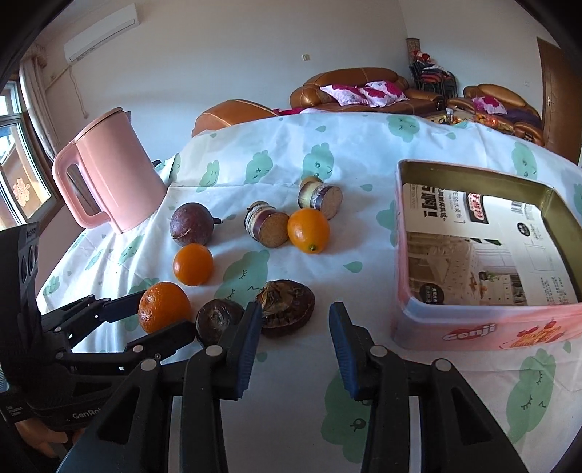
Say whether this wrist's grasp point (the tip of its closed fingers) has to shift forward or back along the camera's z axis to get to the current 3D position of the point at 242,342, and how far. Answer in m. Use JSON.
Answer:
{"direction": "back", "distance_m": 0.046}

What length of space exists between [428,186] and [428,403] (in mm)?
201

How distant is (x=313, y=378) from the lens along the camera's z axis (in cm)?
11.5

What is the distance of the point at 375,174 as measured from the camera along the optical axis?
243mm

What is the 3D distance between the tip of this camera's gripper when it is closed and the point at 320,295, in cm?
3.2

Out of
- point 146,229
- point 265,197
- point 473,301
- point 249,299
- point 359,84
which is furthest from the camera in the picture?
point 359,84

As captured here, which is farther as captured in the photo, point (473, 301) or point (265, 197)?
point (265, 197)

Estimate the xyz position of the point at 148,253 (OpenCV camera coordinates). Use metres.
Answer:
(-0.183, 0.003, 0.239)

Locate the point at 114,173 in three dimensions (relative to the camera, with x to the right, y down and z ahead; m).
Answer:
(-0.305, -0.131, 0.272)

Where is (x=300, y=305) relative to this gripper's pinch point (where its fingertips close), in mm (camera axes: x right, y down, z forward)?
(3, -3, 5)

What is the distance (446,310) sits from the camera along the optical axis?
3.09 inches

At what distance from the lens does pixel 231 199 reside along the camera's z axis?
28.2 centimetres

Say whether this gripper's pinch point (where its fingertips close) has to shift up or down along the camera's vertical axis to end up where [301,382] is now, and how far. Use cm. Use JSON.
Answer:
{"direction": "down", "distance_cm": 4.1}

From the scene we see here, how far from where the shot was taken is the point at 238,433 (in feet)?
0.32

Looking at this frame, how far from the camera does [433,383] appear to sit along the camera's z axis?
5.4 cm

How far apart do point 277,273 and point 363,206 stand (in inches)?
4.36

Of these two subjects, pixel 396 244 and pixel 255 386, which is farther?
pixel 396 244

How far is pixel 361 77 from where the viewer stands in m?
2.14

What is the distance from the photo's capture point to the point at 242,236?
0.736 ft

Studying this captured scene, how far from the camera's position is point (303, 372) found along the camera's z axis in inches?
4.67

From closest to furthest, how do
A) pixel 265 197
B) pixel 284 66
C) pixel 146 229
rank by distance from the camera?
pixel 265 197 < pixel 146 229 < pixel 284 66

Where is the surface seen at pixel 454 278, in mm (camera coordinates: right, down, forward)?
(118, 21, 132)

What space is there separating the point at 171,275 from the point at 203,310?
0.10m

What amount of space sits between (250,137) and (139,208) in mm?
231

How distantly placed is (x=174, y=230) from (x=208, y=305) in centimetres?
10.6

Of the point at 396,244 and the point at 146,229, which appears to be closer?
the point at 396,244

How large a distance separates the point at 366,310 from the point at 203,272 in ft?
0.44
